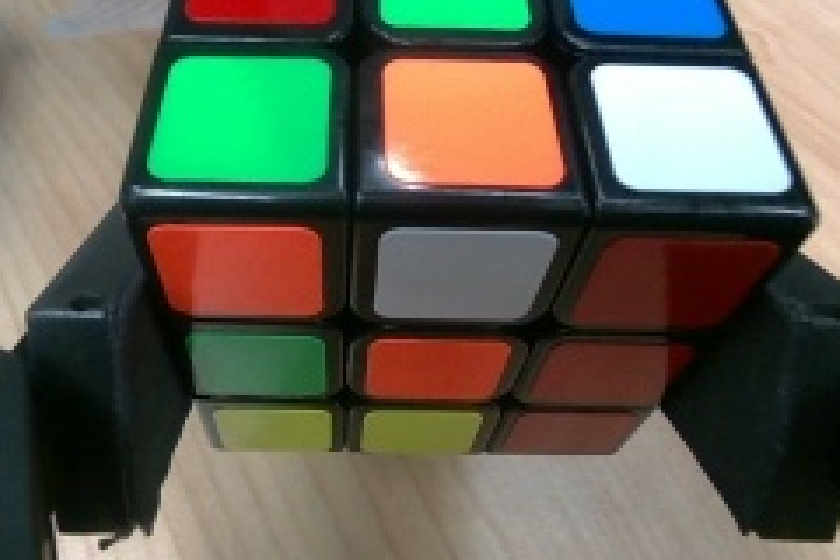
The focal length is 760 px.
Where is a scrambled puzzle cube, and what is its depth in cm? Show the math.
Location: (463, 194)
Endpoints: (135, 143), (793, 158)
Size in the image = sqrt((793 - 135)^2 + (158 - 143)^2) = 658 px
Actual size ≈ 5.0 cm
Distance from the camera = focal length * actual size / size in the image = 760 * 5.0 / 658 = 5.8 cm
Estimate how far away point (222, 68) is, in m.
0.064
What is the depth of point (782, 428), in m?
0.061
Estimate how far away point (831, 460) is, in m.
0.062
